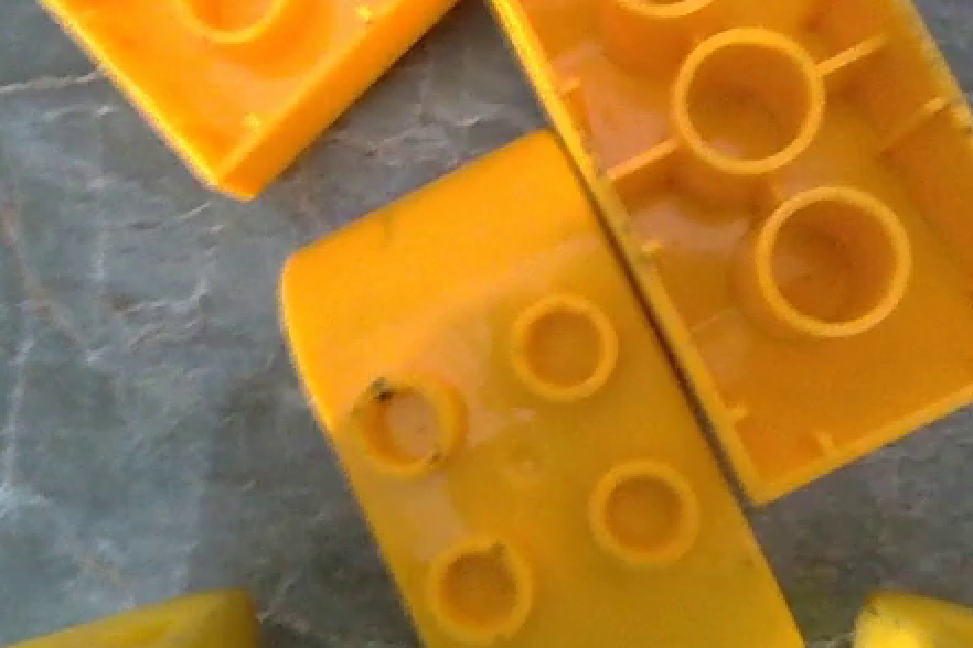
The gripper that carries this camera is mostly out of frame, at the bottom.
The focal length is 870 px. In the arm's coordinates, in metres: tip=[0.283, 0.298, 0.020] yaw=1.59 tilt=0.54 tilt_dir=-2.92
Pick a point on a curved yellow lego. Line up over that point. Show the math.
Curved yellow lego: at (535, 470)
Where the gripper would land: (557, 631)
Error right in the picture: about 0.000 m
Error up in the picture: about 0.020 m
Picture right, in the arm's axes = (cos(yaw), sin(yaw)) = (cos(1.59), sin(1.59)) = (-0.019, 1.000)
Picture up, in the arm's axes = (-sin(yaw), cos(yaw)) = (-1.000, -0.019)
Move = error right * picture right + error up * picture up = 0.000 * (-0.019, 1.000) + 0.020 * (-1.000, -0.019) = (-0.020, 0.000) m
Target = tip + move = (0.283, 0.298) + (-0.020, 0.000) = (0.263, 0.298) m
Distance to move = sqrt((-0.020)^2 + 0.000^2) = 0.02000 m
Lined up before the move (within 0.02 m)? 0.02000 >= 0.02, so no
